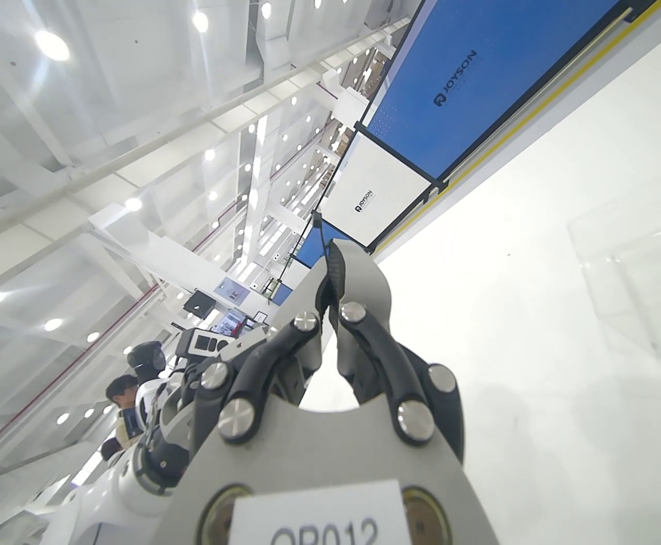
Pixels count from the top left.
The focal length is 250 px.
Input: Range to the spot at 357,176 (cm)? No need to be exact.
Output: about 279 centimeters
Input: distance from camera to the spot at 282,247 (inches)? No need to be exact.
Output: about 263 inches
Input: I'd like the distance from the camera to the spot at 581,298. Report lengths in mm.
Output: about 185 millimeters
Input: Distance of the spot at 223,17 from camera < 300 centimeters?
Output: no
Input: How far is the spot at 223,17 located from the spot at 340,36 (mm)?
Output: about 3652 millimeters
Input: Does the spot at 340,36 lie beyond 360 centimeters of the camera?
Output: yes
